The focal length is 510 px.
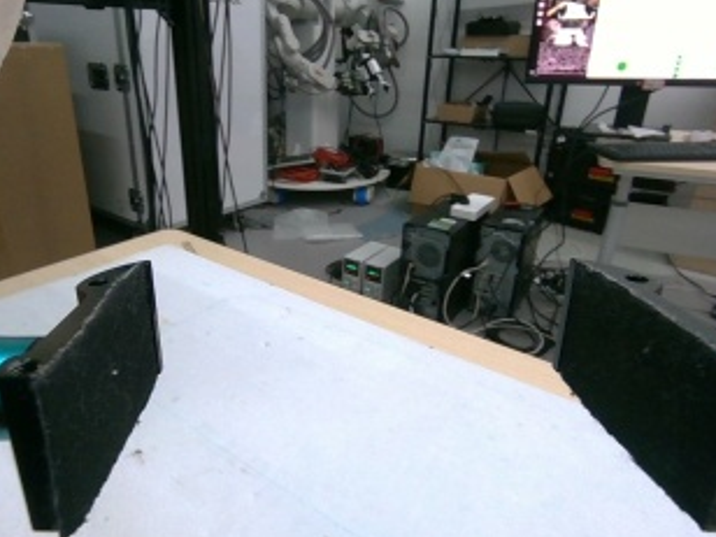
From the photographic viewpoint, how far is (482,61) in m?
3.341

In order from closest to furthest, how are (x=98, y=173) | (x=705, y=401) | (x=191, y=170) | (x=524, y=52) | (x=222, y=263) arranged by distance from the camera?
(x=705, y=401) → (x=222, y=263) → (x=191, y=170) → (x=98, y=173) → (x=524, y=52)

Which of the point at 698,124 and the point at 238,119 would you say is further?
the point at 698,124

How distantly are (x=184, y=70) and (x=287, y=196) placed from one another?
6.238ft

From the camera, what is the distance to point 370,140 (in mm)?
3480

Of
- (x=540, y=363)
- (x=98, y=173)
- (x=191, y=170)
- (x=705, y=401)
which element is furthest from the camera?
(x=98, y=173)

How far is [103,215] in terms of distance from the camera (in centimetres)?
243.1

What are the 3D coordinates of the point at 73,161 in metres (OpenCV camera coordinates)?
(-1.102, -0.415, 1.845)

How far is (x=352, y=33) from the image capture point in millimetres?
3132

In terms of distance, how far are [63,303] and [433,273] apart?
1.350 metres

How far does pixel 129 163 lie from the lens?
2.177 metres

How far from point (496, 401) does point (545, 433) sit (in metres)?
0.042

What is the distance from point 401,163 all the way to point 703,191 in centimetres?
170.0

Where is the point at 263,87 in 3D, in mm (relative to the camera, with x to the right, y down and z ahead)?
(-482, -923, 2532)

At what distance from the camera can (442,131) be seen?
11.476 feet

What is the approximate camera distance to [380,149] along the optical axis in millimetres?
3524

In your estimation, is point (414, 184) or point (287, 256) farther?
point (414, 184)

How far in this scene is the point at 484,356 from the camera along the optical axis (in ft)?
1.612

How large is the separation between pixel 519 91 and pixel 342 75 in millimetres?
1130

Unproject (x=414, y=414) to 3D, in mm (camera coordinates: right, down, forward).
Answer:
(42, 110, 386)

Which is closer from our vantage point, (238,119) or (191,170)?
(191,170)

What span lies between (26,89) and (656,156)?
6.343 feet

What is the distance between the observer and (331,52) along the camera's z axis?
9.935ft
